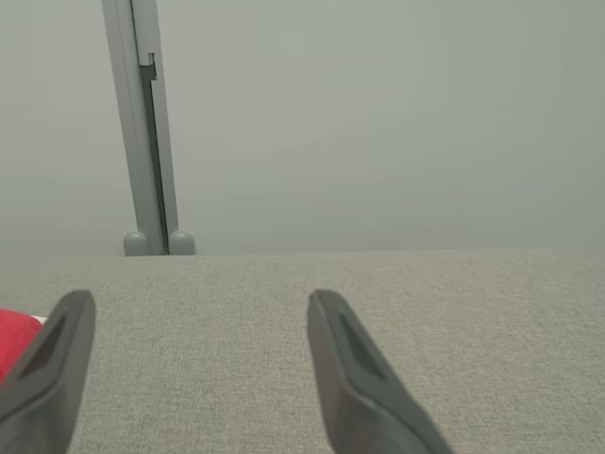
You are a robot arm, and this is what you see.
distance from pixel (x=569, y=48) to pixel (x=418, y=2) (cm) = 19.7
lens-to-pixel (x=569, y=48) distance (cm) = 73.3
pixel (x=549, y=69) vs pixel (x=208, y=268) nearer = pixel (x=208, y=268)
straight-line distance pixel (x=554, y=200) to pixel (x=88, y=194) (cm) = 67.1
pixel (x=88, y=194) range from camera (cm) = 76.3
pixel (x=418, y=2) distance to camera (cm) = 69.5
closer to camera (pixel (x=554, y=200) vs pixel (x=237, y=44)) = pixel (x=237, y=44)
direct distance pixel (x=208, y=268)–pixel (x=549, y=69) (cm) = 53.3
